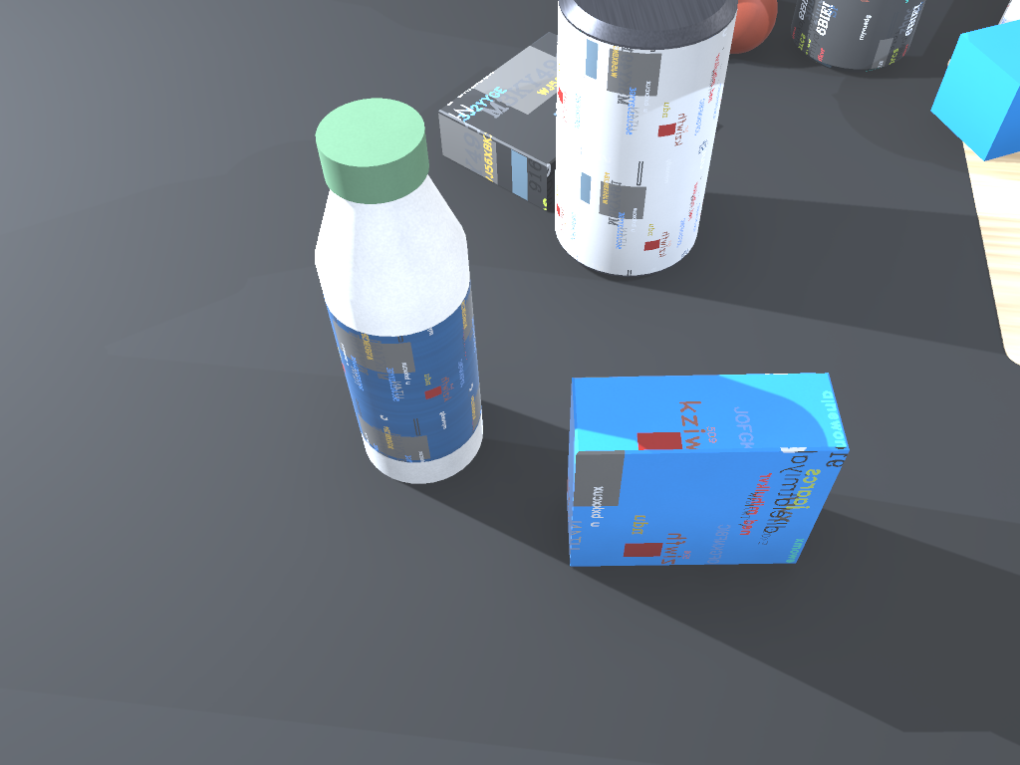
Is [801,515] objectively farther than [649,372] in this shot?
No

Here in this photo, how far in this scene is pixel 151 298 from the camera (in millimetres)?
420

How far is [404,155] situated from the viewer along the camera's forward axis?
0.249m

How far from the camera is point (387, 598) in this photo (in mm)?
328

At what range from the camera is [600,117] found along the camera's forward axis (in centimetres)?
35.3

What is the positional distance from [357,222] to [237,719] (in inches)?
6.55

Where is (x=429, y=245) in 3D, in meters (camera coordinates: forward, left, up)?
(0.272, 0.023, 0.040)

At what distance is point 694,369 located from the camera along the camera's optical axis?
1.269ft

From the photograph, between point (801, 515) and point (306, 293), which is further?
point (306, 293)

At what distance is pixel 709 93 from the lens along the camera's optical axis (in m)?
0.350

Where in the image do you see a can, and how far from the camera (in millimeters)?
(637, 127), 351 millimeters

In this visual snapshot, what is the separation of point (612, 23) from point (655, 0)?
0.072ft

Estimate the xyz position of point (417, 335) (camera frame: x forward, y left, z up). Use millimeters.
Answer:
(289, 29, 15)

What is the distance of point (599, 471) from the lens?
28.2 cm

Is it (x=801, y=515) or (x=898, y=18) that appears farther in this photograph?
(x=898, y=18)

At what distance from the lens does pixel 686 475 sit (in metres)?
0.284

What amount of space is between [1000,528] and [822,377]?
4.31 inches

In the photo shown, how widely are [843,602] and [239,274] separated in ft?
0.952
